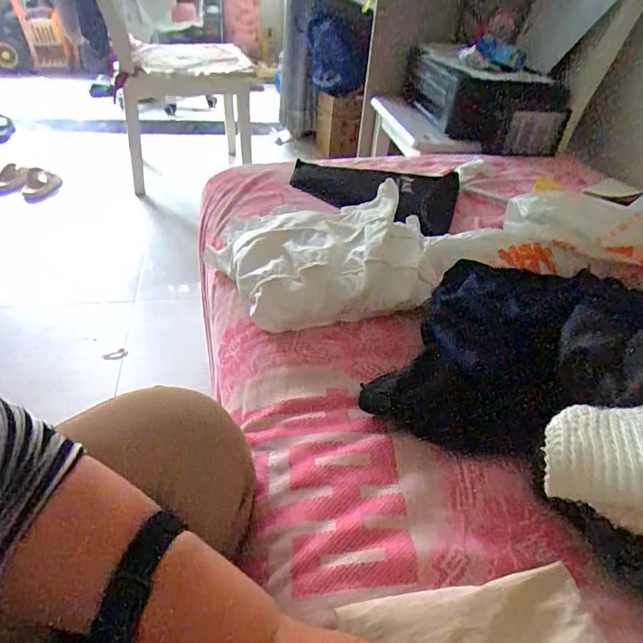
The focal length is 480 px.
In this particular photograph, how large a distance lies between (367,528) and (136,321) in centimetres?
93.8

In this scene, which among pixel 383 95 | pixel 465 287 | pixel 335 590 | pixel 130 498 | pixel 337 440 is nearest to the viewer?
pixel 130 498

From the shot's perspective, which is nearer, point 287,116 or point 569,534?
point 569,534

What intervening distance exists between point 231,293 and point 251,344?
11.3 cm

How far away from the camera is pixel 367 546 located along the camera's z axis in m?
0.40

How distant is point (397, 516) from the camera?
0.42 m

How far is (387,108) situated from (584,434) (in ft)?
4.73

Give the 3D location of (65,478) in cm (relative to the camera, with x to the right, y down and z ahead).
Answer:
(-15.9, 9.8, 29.6)

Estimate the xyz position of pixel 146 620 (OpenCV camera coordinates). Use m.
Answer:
(-0.108, 0.184, 0.293)

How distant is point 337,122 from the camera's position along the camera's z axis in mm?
2140

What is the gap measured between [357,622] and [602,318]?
0.35m

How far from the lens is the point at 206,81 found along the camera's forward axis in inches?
61.56

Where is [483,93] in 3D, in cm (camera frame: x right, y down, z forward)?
(38.8, -54.6, 113.8)

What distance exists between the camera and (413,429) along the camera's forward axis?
0.49 meters

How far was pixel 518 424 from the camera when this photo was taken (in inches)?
18.69

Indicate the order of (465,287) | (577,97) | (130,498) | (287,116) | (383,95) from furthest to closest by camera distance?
(287,116) → (383,95) → (577,97) → (465,287) → (130,498)

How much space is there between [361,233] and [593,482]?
42.9 cm

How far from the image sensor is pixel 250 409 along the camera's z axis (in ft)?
1.76

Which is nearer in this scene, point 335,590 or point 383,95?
point 335,590

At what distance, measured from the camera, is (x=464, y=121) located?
3.875 feet

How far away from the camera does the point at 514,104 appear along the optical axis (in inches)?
45.74

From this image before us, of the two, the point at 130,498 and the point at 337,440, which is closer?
the point at 130,498

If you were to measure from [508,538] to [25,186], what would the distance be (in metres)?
1.81
